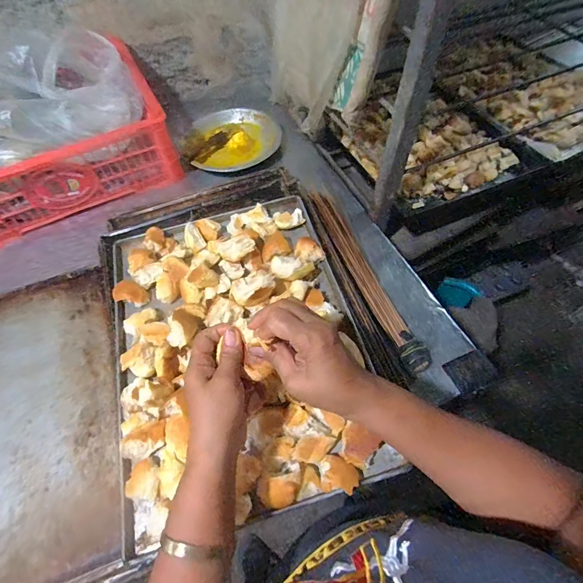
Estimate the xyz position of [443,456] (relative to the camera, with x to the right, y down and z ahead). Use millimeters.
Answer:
(138, 150, 322)

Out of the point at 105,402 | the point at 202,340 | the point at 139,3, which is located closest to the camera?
the point at 202,340

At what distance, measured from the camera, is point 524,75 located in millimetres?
917

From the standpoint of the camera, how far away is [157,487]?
38.8 centimetres

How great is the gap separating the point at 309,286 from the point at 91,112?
523 millimetres

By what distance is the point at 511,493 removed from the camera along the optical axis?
298 mm

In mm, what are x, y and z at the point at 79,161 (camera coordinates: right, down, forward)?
(-377, -230, 628)

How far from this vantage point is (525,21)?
951 millimetres

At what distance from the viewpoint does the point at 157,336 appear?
47.1cm

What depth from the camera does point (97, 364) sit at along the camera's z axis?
537mm

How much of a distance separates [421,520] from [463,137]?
0.75 m

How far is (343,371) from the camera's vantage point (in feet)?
1.02

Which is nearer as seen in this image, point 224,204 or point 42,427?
point 42,427

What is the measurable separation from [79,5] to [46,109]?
26.2cm

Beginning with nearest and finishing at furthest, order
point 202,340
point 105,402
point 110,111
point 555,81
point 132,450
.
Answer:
point 202,340
point 132,450
point 105,402
point 110,111
point 555,81

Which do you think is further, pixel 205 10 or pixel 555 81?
pixel 555 81

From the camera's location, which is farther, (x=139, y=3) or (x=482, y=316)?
(x=482, y=316)

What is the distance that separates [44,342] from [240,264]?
326 millimetres

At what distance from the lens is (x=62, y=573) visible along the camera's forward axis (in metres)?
0.41

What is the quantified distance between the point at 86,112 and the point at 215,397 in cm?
60.3

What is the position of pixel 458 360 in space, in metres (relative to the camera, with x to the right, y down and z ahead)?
(0.246, 0.102, 0.521)

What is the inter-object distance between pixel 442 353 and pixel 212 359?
35.4 centimetres

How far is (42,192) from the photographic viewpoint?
63.3 centimetres
